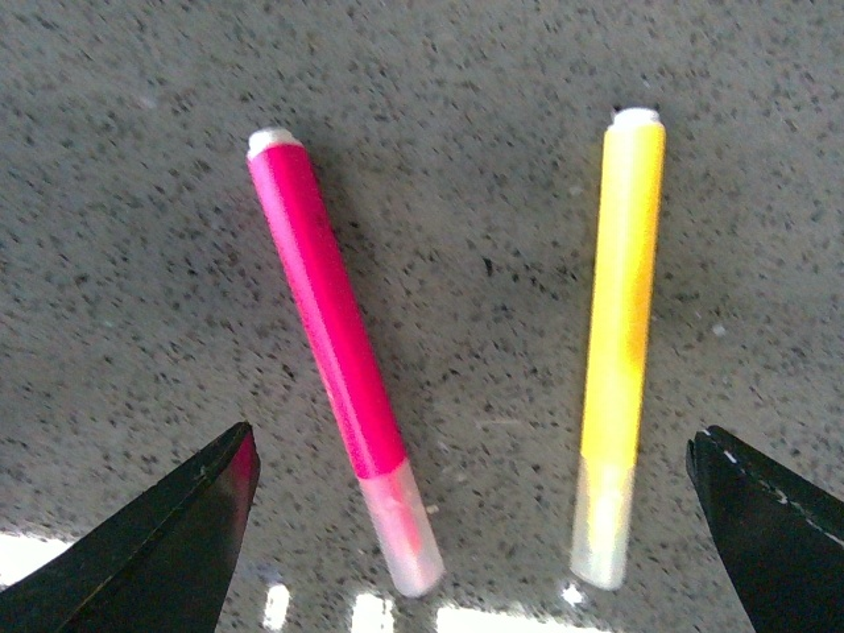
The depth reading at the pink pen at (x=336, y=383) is 14.1 cm.
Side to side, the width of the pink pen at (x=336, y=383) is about 1.5 cm.
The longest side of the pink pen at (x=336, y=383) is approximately 13.6 cm.
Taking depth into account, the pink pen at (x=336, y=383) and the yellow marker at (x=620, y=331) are 7.6 cm apart.
